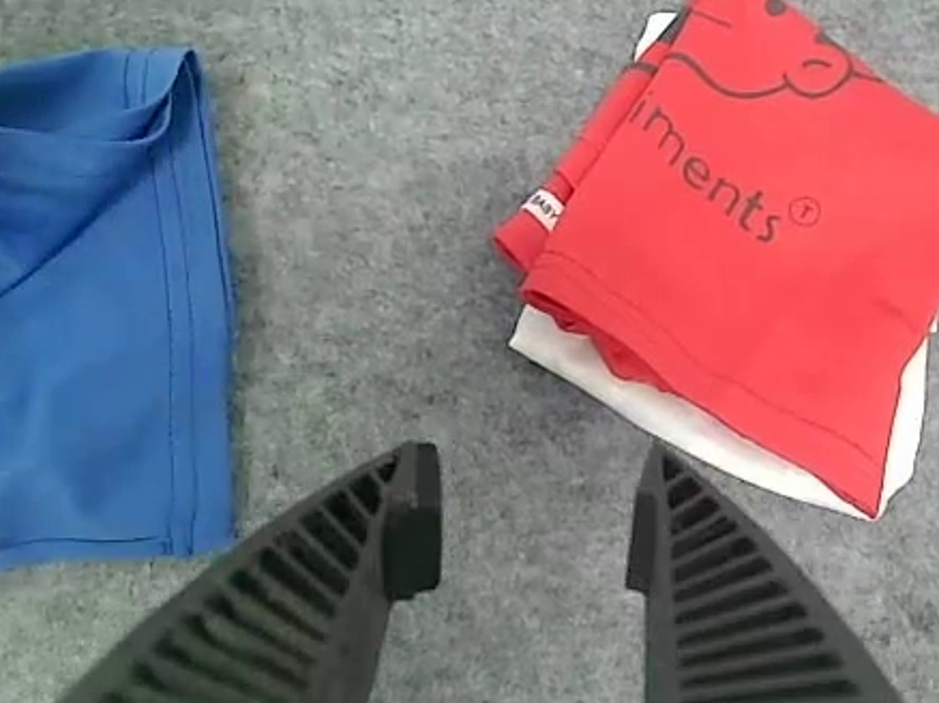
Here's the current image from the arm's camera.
the folded red printed shirt at (x=766, y=230) width, estimated:
169 millimeters
range to the folded red printed shirt at (x=766, y=230):
358 millimeters
point-to-point distance the folded red printed shirt at (x=766, y=230)–the folded white shirt at (x=910, y=419):
95 millimeters
depth of the folded white shirt at (x=910, y=419):
376 millimeters
